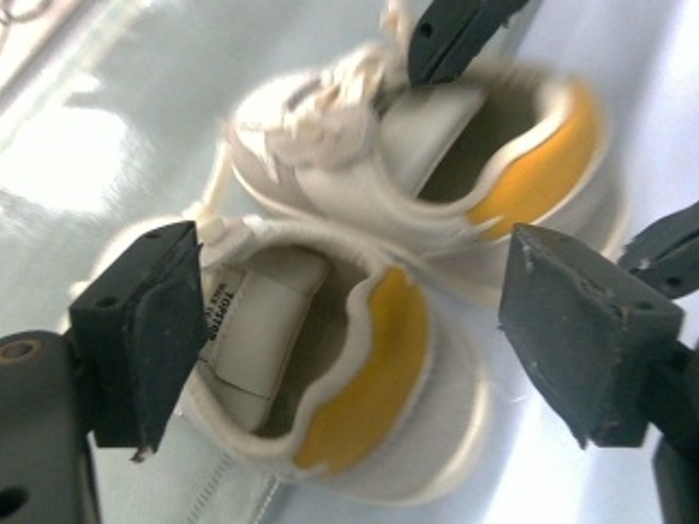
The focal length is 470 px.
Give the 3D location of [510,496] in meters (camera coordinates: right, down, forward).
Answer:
(0.049, 0.073, 0.148)

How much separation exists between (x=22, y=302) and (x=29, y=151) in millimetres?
101

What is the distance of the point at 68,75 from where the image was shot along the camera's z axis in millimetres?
289

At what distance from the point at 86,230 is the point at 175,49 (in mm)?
123

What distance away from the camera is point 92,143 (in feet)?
0.842

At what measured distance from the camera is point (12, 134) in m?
0.276

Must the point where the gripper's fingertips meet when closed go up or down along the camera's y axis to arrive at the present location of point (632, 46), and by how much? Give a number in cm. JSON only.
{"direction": "up", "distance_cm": 9.8}

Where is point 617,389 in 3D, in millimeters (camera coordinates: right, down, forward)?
(40, 19, 73)

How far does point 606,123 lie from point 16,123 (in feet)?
1.061

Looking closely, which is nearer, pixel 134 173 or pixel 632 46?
pixel 632 46

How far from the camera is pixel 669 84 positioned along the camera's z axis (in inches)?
7.73

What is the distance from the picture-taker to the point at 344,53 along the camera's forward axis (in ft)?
0.790

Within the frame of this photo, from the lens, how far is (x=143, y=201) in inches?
9.04

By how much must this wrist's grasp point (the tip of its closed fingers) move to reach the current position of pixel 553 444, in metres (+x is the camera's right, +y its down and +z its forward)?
(0.060, 0.051, 0.039)

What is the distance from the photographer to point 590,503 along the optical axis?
0.144 meters

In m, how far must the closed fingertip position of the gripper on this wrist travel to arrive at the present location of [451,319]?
0.071

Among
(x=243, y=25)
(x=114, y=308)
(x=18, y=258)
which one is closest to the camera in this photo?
(x=114, y=308)

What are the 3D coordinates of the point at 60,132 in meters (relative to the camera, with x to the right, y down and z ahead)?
(-0.171, -0.077, 0.267)

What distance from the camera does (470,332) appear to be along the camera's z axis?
0.172 m

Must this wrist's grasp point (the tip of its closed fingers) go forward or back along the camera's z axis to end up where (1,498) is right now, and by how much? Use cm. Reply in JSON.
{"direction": "back", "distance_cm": 6.8}

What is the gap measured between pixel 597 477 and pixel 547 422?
0.020m

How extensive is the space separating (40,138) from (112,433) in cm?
26.3

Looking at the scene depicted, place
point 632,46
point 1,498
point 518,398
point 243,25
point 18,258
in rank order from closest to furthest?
1. point 1,498
2. point 518,398
3. point 632,46
4. point 18,258
5. point 243,25

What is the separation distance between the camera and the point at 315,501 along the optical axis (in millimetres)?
159

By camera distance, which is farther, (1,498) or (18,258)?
(18,258)

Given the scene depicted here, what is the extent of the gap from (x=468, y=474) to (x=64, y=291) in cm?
19.3

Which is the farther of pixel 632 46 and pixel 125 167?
pixel 125 167
